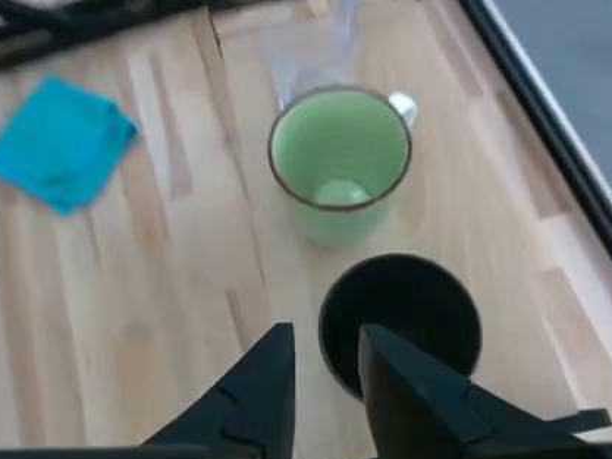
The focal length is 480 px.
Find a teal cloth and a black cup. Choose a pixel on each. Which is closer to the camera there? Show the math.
Teal cloth: pixel (57, 147), depth: about 59.9 cm
Black cup: pixel (398, 292), depth: about 25.6 cm
Depths: 25.6 < 59.9
Closer to the camera: black cup
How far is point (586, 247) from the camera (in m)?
0.52
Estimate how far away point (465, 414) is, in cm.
6.7
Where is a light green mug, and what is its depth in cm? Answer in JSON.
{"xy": [339, 137], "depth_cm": 33.2}
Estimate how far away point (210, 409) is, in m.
0.07
